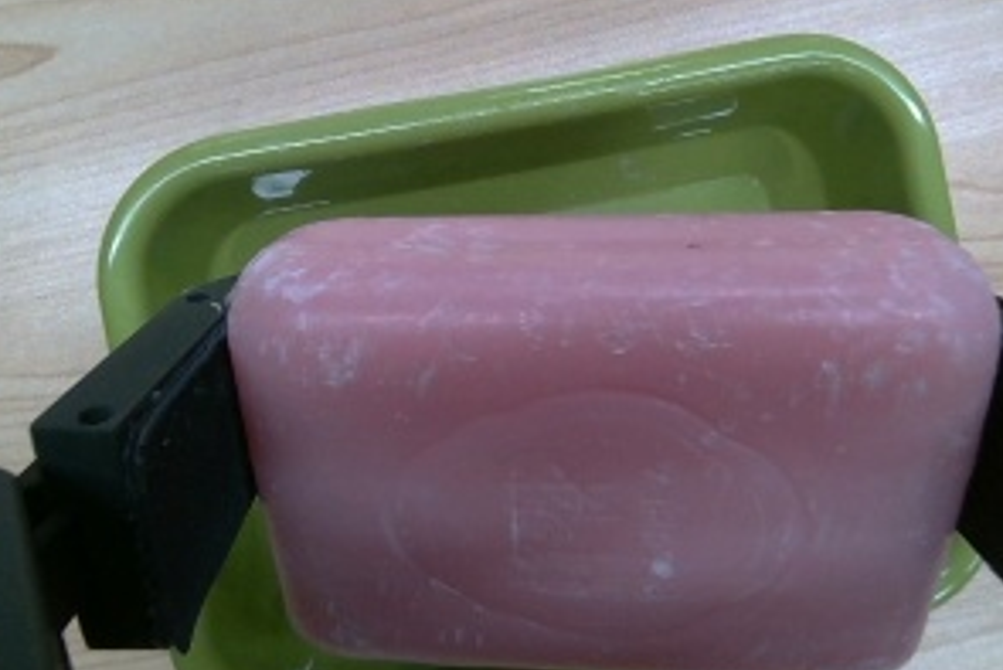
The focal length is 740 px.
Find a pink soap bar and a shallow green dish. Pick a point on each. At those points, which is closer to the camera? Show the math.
Pink soap bar: at (613, 426), depth ≈ 7.3 cm
Shallow green dish: at (773, 124), depth ≈ 12.9 cm
Compare the depths: 7.3 < 12.9
Closer to the camera: pink soap bar
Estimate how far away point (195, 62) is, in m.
0.14
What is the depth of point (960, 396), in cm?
7.1
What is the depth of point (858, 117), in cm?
11.5
